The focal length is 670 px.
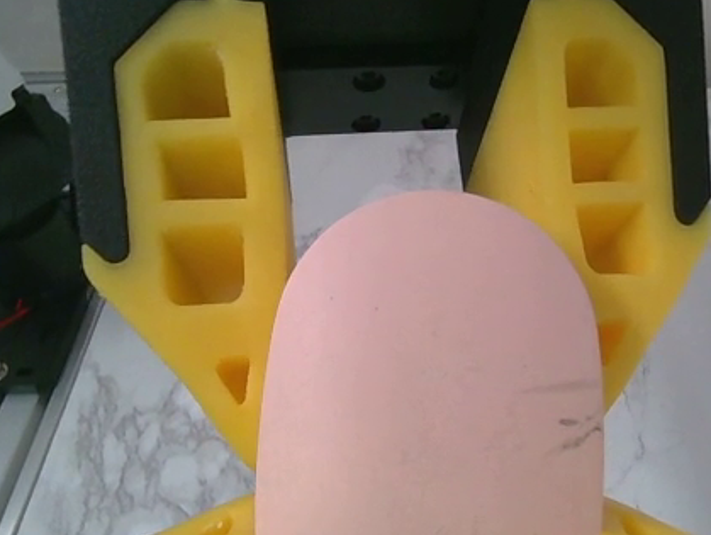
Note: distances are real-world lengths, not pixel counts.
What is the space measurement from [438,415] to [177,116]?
0.058 metres

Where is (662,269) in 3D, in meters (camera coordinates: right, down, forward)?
(0.045, 0.000, 0.093)

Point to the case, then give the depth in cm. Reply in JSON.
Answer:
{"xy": [428, 427], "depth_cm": 7.5}

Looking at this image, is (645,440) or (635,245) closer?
(635,245)

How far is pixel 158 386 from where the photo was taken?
44.5cm

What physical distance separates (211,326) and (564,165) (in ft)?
0.179

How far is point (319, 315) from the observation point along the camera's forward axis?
0.080 metres

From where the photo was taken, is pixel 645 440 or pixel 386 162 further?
pixel 386 162

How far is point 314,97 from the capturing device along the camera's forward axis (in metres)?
0.143

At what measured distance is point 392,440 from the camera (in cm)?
7.5

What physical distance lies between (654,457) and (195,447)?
10.79 inches

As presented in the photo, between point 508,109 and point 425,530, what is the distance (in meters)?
0.069

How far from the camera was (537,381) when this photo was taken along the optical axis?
0.076 metres

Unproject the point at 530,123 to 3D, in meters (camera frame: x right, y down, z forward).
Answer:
(0.027, -0.022, 0.099)

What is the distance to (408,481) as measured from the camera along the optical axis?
0.073 meters

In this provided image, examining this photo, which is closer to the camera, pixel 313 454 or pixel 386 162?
pixel 313 454

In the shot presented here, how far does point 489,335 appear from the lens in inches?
3.07

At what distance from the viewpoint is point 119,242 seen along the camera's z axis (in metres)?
0.090
